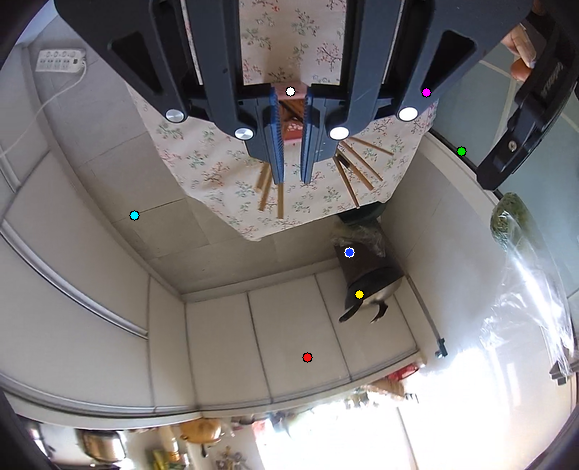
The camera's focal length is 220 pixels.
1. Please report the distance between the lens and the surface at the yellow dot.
approximately 89.3 centimetres
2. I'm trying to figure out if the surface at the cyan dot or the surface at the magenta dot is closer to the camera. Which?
the surface at the magenta dot
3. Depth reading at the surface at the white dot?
approximately 27.9 centimetres
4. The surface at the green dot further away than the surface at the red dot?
no
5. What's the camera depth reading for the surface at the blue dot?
approximately 109.1 centimetres
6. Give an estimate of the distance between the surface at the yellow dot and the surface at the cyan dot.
approximately 99.0 centimetres
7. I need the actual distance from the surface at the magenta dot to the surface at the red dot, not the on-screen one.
approximately 115.3 centimetres
